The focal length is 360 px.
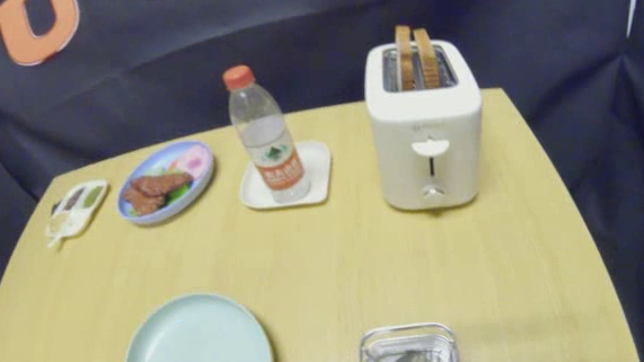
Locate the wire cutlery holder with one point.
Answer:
(409,361)

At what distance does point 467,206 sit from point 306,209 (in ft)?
0.732

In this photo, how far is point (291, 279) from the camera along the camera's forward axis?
428mm

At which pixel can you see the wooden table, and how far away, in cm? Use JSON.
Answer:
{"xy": [520, 268], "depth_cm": 35.7}

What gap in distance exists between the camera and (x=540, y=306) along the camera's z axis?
313mm

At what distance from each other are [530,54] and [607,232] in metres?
0.598

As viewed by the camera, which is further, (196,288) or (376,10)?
(376,10)

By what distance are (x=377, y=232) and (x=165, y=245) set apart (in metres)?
0.336

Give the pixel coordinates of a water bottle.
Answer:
[264,133]

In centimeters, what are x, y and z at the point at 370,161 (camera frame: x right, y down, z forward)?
(7.4, -3.5, 56.1)

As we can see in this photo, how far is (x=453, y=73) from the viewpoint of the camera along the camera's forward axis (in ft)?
1.295

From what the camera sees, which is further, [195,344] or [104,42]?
[104,42]

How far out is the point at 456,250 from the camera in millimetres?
401

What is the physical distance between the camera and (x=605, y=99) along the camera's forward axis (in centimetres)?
66.0

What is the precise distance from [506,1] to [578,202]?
0.680 metres

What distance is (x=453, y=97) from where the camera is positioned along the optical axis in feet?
1.154

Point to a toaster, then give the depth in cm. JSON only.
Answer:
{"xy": [425, 139], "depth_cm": 36.2}

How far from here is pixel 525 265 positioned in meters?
0.358

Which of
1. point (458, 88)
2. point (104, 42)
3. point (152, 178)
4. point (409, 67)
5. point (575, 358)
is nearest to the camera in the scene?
point (575, 358)

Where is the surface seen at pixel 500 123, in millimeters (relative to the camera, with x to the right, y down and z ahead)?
(301, -124, 569)

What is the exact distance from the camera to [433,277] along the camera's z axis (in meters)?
0.380
